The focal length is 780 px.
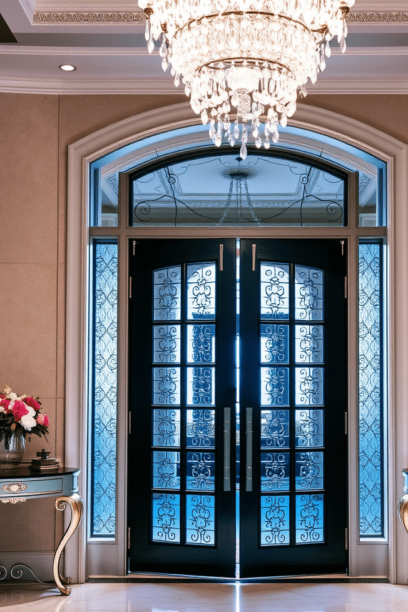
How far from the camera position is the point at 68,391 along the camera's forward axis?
568 centimetres

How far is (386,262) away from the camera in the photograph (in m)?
5.80

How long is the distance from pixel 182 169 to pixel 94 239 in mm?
887

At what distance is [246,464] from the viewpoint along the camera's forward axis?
18.8 ft

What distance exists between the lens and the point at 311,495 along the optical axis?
5764 mm

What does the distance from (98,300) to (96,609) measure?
2.21 meters

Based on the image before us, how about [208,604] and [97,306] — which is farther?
[97,306]

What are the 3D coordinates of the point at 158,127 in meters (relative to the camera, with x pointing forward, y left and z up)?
(5.81, 0.34, 1.33)

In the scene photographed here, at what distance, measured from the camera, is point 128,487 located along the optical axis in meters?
5.83

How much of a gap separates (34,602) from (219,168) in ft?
11.2

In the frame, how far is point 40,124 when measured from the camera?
583 cm

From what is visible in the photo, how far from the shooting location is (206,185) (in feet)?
20.2

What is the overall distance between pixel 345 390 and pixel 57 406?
6.93ft

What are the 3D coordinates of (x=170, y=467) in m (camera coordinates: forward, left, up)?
(5.83, 0.25, -1.20)

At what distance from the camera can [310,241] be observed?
584 centimetres

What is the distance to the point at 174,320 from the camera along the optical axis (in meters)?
5.88

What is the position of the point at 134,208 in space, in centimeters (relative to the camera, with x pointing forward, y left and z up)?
(604, 53, 76)

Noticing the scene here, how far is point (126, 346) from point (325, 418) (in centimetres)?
157

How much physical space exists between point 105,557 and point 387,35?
13.6ft
